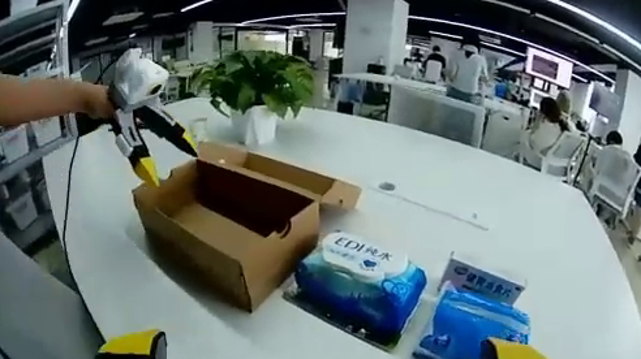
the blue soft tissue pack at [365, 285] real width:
14 cm
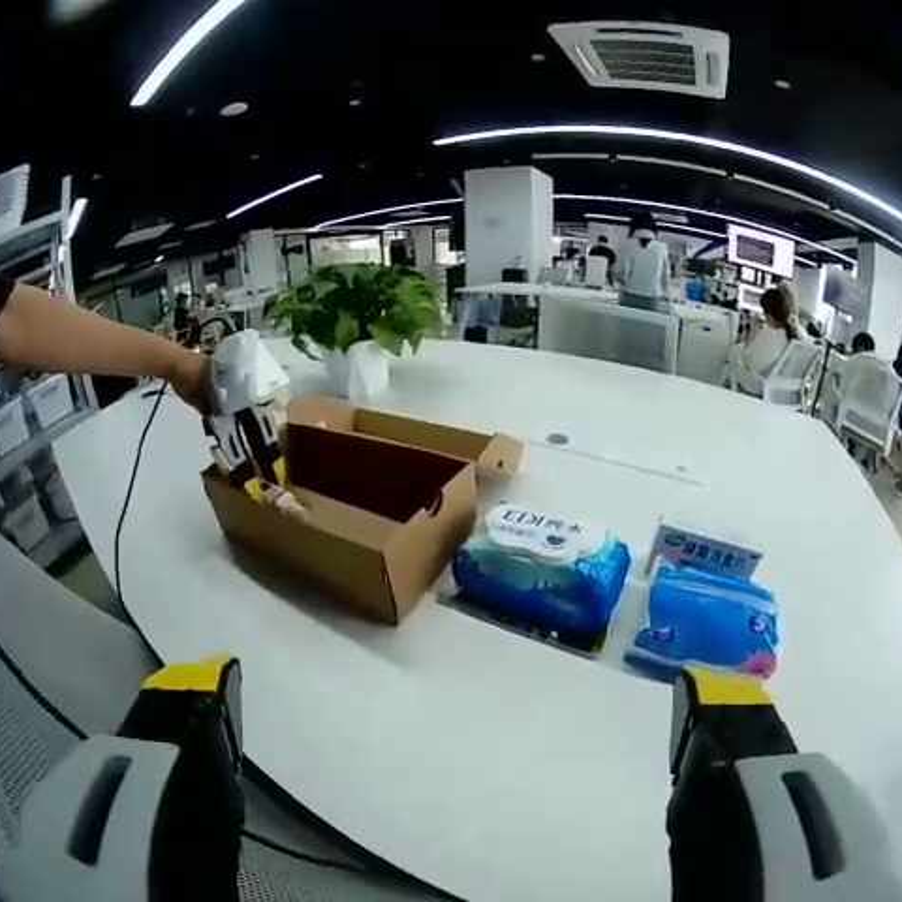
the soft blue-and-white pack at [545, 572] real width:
10 cm
